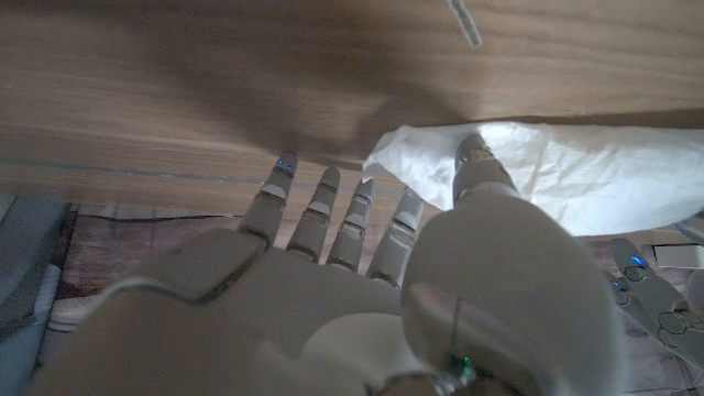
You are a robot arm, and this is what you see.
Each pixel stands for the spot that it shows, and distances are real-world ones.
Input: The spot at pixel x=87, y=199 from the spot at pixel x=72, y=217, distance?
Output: 11.2 cm.
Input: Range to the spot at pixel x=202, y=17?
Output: 7.9 cm.
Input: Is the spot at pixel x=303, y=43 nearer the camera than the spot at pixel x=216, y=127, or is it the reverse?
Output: The spot at pixel x=303, y=43.
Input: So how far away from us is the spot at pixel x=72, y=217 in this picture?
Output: 47.2 cm.
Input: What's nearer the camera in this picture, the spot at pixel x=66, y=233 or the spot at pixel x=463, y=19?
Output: The spot at pixel x=463, y=19.
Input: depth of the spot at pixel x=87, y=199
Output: 41.6 cm.
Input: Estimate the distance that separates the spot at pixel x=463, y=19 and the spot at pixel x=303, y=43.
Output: 5.3 cm.
